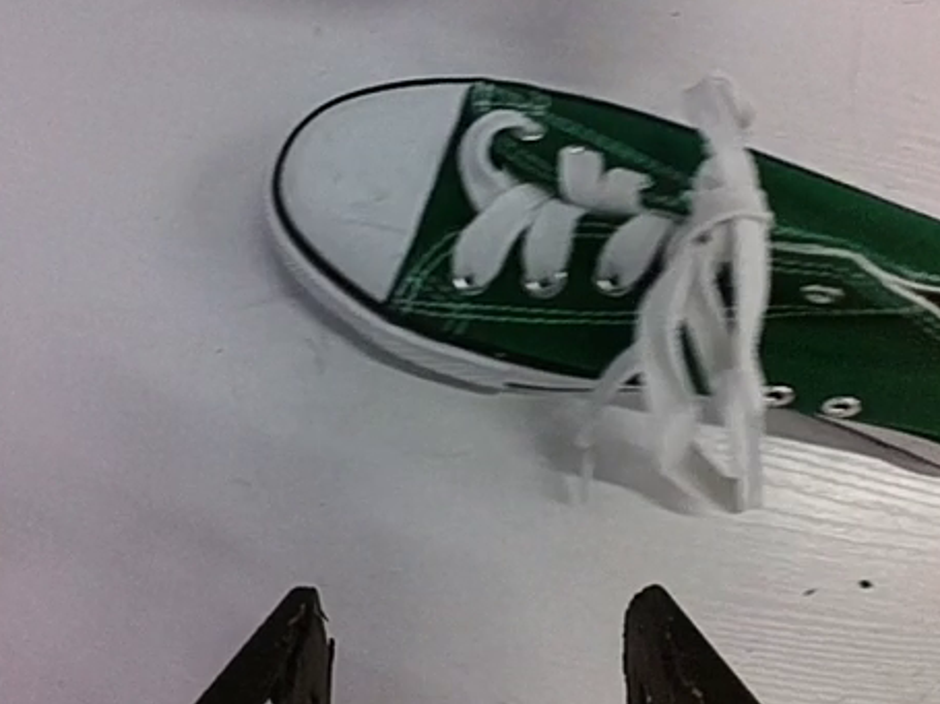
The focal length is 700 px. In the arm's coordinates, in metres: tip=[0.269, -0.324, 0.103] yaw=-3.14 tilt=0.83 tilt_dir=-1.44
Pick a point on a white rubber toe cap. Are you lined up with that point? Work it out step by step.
White rubber toe cap: at (358, 176)
Spot straight below the gripper: (535, 568)
Offset right in the image ≈ -0.043 m
Offset up in the image ≈ 0.104 m
Image right, in the arm's axes = (cos(yaw), sin(yaw)) = (cos(-3.14), sin(-3.14)) = (-1.000, -0.002)
Image up, in the arm's axes = (-sin(yaw), cos(yaw)) = (0.002, -1.000)
Move = offset right * image right + offset up * image up = -0.043 * (-1.000, -0.002) + 0.104 * (0.002, -1.000) = (0.043, -0.104) m
Goal = tip + move = (0.269, -0.324) + (0.043, -0.104) = (0.312, -0.428) m
Length of the move = sqrt(0.043^2 + (-0.104)^2) = 0.113 m
Lined up (within 0.02 m)? 0.113 >= 0.02, so no
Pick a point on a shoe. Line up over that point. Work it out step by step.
Shoe: at (517, 238)
Spot straight below the gripper: (535, 568)
Offset right in the image ≈ 0.001 m
Offset up in the image ≈ 0.081 m
Image right, in the arm's axes = (cos(yaw), sin(yaw)) = (cos(-3.14), sin(-3.14)) = (-1.000, -0.002)
Image up, in the arm's axes = (-sin(yaw), cos(yaw)) = (0.002, -1.000)
Move = offset right * image right + offset up * image up = 0.001 * (-1.000, -0.002) + 0.081 * (0.002, -1.000) = (-0.001, -0.081) m
Goal = tip + move = (0.269, -0.324) + (-0.001, -0.081) = (0.268, -0.405) m
Length of the move = sqrt((-0.001)^2 + (-0.081)^2) = 0.081 m
Already lined up (within 0.02 m)? 0.081 >= 0.02, so no
